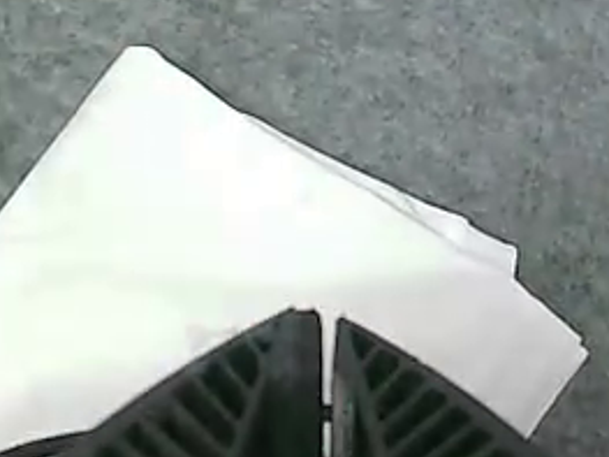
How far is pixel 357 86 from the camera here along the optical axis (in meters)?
0.389

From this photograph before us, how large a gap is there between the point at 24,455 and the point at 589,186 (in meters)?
0.223

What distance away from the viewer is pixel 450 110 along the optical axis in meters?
0.394

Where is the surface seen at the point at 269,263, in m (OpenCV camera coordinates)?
(-0.012, 0.012, 0.353)

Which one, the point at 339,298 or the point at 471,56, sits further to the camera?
the point at 471,56

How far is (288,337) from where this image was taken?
129mm

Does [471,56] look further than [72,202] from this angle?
Yes

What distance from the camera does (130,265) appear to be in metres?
0.346

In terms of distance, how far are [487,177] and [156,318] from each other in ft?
0.439

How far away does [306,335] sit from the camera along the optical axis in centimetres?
13.0

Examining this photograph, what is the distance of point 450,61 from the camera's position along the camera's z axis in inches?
15.75

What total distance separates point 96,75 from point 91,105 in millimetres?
13

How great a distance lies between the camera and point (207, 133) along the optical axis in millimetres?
364

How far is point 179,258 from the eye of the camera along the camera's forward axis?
0.349 m

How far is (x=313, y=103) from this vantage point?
0.383 m

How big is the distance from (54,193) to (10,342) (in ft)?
0.164

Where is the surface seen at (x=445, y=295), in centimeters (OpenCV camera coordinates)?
(4.9, 2.3, 35.8)

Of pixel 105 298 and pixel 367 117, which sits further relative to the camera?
pixel 367 117

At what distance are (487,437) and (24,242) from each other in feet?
0.858

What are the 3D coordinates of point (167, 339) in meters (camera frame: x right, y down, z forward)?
(-0.043, 0.035, 0.340)

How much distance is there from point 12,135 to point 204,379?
256 mm
